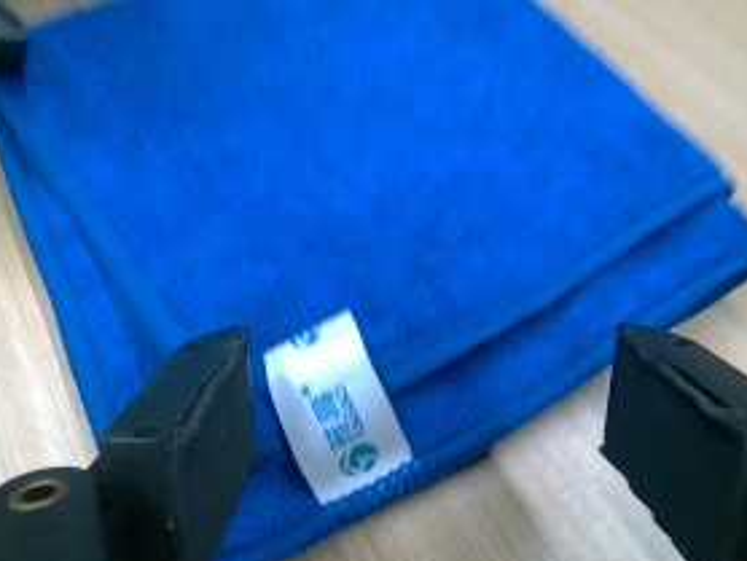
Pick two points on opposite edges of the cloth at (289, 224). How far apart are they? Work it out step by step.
Real span: about 16.0 cm
Edge pixels: (64, 343), (599, 61)
Apparent span = sqrt((599 - 64)^2 + (343 - 61)^2) = 605 px
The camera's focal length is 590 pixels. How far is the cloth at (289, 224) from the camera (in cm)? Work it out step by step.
Depth = focal length * real span / apparent span = 590 * 16.0 / 605 = 15.6 cm
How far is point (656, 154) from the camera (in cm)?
15.4
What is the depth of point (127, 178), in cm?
14.7
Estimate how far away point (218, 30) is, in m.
0.18
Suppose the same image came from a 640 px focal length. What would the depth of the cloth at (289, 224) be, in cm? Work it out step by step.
Depth = focal length * real span / apparent span = 640 * 16.0 / 605 = 16.9 cm
